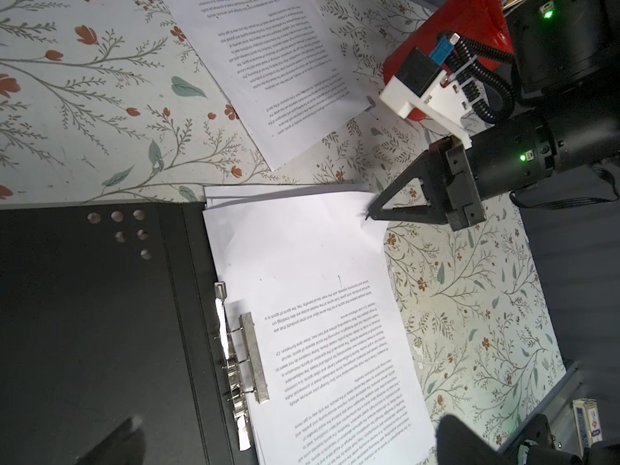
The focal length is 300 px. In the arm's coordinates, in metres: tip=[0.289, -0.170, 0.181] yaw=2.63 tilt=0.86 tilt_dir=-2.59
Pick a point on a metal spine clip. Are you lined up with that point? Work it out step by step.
Metal spine clip: at (250, 365)
Going straight down, the gripper lands at: (185, 384)
Offset right in the picture ≈ 0.048 m
Offset up in the picture ≈ 0.012 m
Picture right, in the arm's axes = (cos(yaw), sin(yaw)) = (cos(2.63), sin(2.63)) = (-0.872, 0.490)
Picture up, in the arm's axes = (-sin(yaw), cos(yaw)) = (-0.490, -0.872)
Move = offset right * picture right + offset up * picture up = 0.048 * (-0.872, 0.490) + 0.012 * (-0.490, -0.872) = (-0.048, 0.013) m
Target = tip + move = (0.289, -0.170) + (-0.048, 0.013) = (0.241, -0.157) m
Length of the move = sqrt((-0.048)^2 + 0.013^2) = 0.050 m
Lined up (within 0.02 m)? 0.050 >= 0.02, so no
